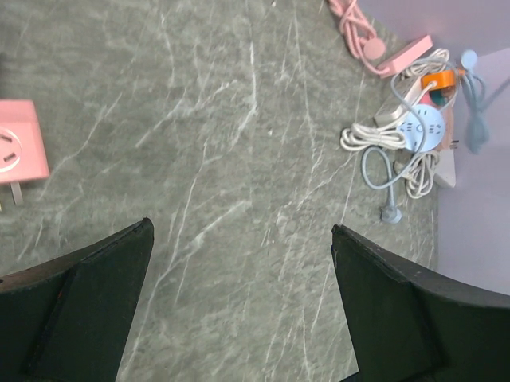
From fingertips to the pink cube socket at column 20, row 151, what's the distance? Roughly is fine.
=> approx. 19 centimeters
